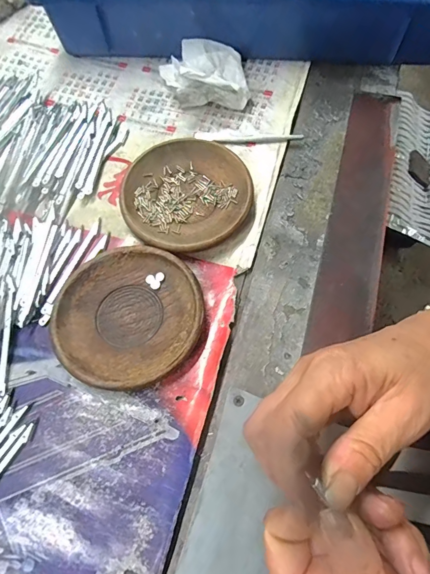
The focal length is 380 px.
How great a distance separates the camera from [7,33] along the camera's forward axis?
430 mm

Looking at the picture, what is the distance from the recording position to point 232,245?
0.333m

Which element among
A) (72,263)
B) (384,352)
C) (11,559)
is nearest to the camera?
(384,352)

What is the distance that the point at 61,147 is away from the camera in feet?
1.173

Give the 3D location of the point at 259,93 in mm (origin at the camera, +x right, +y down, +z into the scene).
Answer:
(46, -199, 394)

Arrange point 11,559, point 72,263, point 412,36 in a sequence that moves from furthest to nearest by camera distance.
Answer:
point 412,36 → point 72,263 → point 11,559

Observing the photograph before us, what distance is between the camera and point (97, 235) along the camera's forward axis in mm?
338

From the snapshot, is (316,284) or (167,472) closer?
(167,472)

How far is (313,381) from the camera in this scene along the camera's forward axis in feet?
0.608

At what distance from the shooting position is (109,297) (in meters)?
0.312

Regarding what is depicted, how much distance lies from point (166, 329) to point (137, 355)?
0.029 metres

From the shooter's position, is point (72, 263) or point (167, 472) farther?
point (72, 263)

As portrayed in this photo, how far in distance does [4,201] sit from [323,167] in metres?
0.295

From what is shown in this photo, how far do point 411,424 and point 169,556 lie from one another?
175 millimetres

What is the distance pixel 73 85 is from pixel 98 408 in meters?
0.334

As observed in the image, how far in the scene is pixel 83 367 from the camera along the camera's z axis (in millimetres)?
281

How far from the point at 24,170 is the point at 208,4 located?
233 mm

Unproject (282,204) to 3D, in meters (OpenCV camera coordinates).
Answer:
(0.061, -0.075, 0.348)

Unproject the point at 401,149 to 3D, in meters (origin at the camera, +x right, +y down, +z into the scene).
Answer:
(0.483, -0.355, 0.988)

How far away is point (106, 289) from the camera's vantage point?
314 mm

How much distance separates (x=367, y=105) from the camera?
384mm

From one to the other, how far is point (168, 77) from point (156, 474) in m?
0.364

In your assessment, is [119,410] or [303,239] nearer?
[119,410]
